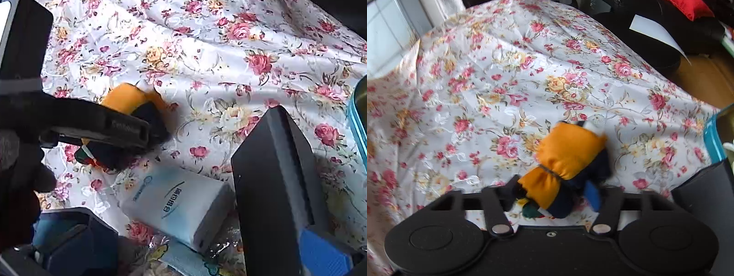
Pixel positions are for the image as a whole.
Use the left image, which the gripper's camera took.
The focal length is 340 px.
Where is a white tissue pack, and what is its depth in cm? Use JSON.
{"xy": [177, 201], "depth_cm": 22.7}
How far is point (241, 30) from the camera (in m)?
0.36
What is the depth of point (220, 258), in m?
0.22
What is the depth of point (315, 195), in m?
0.19
